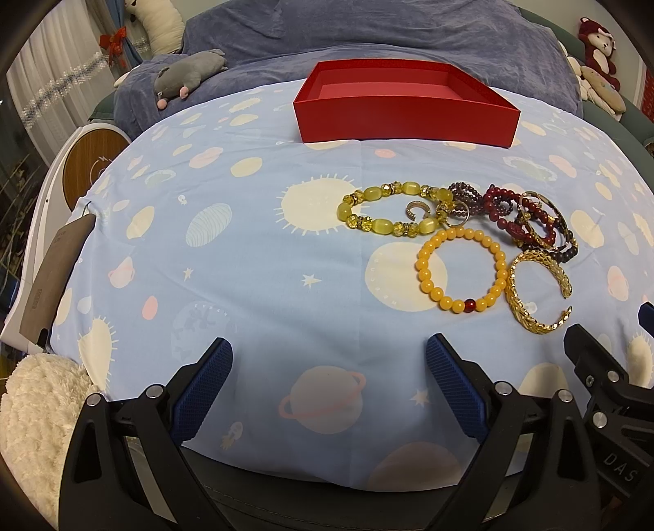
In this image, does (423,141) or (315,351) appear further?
(423,141)

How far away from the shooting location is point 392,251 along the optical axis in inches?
6.06

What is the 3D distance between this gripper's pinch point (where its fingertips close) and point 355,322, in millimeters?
16

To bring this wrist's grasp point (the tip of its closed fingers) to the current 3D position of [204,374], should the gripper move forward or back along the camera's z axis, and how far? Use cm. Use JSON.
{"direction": "back", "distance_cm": 4.5}

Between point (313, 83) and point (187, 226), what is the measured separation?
10.69 inches

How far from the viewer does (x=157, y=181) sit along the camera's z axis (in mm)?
261

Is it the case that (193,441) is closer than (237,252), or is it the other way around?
(193,441)

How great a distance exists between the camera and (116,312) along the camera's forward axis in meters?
0.155

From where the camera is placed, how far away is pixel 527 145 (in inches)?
8.39

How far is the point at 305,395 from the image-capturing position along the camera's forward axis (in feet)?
0.367

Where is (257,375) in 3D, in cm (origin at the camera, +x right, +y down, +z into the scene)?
(-3.7, 5.8, 12.0)

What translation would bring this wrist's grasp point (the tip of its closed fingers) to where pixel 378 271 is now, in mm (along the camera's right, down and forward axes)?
(31, -32, 17)

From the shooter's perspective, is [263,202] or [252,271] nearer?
[252,271]

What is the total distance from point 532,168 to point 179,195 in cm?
38.2

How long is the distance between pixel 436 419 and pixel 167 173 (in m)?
0.368

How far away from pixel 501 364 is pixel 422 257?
3.14 inches

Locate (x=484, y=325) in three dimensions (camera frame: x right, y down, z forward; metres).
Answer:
(0.088, 0.034, 0.118)

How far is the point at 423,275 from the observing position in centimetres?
13.8

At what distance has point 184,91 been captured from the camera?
747 millimetres

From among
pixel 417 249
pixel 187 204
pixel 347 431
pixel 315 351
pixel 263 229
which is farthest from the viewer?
pixel 187 204

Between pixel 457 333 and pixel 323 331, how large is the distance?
0.238 ft

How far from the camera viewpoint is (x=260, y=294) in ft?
0.487

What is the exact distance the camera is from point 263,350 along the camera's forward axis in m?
0.128

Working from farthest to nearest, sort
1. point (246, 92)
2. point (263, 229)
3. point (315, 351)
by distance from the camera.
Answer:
1. point (246, 92)
2. point (263, 229)
3. point (315, 351)

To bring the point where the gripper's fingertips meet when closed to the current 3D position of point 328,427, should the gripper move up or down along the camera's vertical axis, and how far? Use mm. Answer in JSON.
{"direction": "down", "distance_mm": 42}

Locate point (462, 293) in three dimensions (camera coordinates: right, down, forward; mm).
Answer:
(78, 17, 131)

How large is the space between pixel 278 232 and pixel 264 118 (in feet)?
0.773
